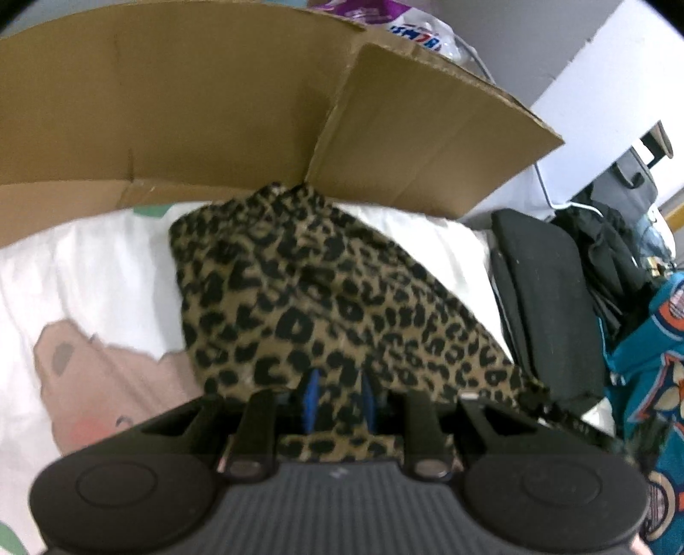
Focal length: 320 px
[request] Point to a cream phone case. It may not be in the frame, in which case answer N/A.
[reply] N/A
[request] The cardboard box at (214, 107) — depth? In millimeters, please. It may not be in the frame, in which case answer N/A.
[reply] Around 233 mm.
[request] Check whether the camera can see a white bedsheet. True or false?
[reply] true
